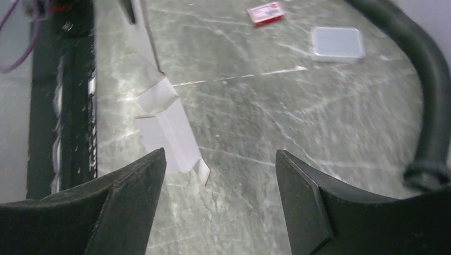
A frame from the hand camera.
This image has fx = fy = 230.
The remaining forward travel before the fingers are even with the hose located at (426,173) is 11.3 centimeters.
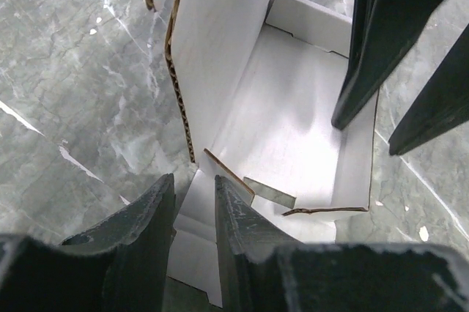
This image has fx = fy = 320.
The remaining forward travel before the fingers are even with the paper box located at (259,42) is 10.8 centimeters.
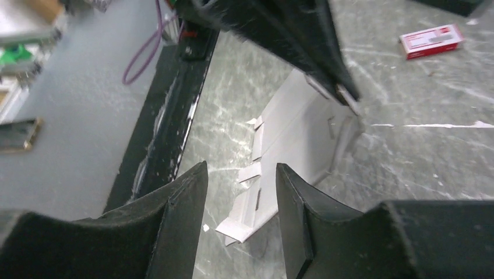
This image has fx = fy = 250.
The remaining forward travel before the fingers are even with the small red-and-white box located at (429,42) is 26.7 centimeters.
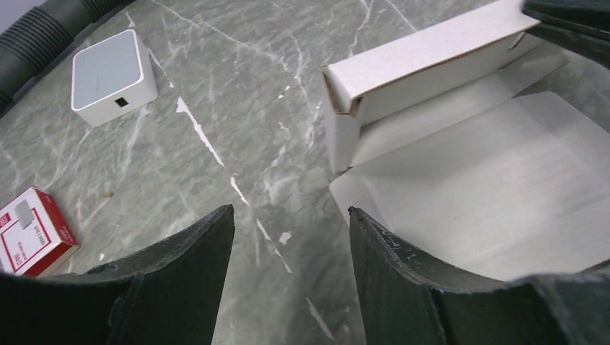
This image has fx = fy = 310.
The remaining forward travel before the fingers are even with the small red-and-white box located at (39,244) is 1.1 centimeters.
